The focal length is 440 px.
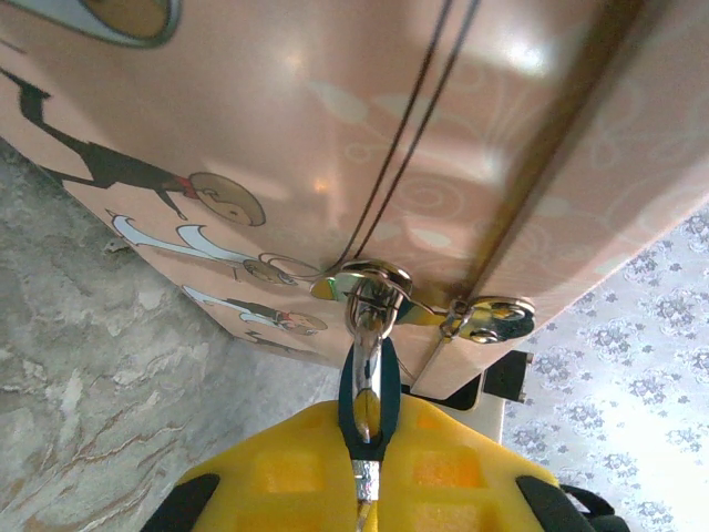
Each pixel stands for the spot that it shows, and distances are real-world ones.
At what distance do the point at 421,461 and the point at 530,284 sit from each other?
0.035 meters

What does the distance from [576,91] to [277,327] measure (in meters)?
0.117

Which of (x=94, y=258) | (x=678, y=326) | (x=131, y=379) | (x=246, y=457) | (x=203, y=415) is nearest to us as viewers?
(x=246, y=457)

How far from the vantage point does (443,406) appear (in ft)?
0.652

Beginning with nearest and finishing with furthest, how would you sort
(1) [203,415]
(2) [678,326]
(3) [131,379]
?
(3) [131,379] < (1) [203,415] < (2) [678,326]

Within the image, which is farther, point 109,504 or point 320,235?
point 109,504

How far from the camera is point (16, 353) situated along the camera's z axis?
0.259 feet

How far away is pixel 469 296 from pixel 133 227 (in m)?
0.069

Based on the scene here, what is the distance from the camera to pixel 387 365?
0.281 feet

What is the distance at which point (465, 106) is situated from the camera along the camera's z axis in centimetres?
4.7

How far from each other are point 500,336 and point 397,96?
2.27 inches

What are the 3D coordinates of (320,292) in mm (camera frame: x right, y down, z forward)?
(-9, 6, 98)

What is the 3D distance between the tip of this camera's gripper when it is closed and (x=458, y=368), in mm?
49

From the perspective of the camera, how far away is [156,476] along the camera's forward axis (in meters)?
0.143

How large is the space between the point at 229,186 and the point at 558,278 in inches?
2.18

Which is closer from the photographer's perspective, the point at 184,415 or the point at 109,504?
the point at 109,504

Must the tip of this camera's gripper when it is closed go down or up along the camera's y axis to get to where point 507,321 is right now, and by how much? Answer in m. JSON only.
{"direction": "up", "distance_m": 0.024}

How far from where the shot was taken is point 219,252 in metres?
0.093

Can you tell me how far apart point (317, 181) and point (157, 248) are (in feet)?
0.176

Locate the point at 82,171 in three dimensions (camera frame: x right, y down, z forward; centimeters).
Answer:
(-4.6, -1.6, 7.2)

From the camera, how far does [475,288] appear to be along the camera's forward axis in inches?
3.16

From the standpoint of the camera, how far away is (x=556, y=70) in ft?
0.137

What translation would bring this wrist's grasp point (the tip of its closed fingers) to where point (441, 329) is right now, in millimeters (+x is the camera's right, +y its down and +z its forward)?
(17, -21, 6)

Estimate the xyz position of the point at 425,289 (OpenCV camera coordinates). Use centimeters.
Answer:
(1.3, 0.4, 8.5)

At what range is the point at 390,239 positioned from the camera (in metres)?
0.072

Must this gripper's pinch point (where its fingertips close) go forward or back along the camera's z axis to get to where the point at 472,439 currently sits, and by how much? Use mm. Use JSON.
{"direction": "back", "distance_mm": 20}

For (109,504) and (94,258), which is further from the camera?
(109,504)
